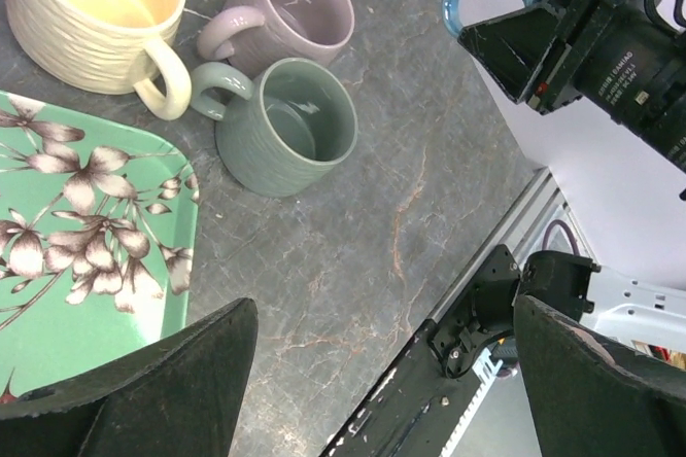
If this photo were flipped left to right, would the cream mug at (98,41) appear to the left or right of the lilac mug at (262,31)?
right
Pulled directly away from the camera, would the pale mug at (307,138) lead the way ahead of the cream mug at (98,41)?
yes
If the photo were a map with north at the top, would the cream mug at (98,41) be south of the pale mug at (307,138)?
no
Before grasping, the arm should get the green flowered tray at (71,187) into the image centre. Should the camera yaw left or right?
left
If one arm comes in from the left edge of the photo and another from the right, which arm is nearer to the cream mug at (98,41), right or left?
left
